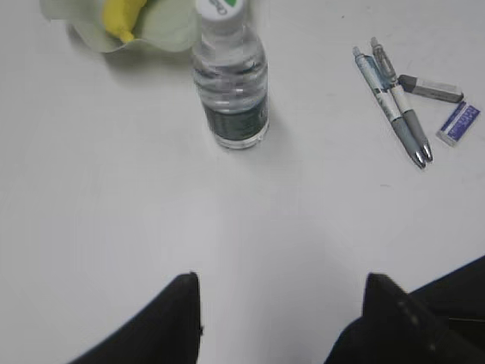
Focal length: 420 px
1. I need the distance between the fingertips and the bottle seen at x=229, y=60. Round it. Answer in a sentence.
The distance from the fingertips to the bottle seen at x=229, y=60 is 21 cm.
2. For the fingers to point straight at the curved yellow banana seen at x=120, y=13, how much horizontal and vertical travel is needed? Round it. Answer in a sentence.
You point straight at the curved yellow banana seen at x=120, y=13 after moving 15 cm to the left and 9 cm up.
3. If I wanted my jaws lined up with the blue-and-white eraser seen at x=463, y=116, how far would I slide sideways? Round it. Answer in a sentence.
Measured left/right from the fingertips, the blue-and-white eraser seen at x=463, y=116 sits 18 cm to the right.
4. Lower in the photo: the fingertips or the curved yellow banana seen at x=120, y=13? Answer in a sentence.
The fingertips are lower in the photo.
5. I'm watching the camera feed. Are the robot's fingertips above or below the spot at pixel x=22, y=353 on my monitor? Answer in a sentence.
The robot's fingertips appear above the spot at pixel x=22, y=353 in the frame.
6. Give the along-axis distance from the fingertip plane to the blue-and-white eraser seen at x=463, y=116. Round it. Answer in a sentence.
The blue-and-white eraser seen at x=463, y=116 lies ahead of the gripper tips, along the gripper axis, by 31 cm.
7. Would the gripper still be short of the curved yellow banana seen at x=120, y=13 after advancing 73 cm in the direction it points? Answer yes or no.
No
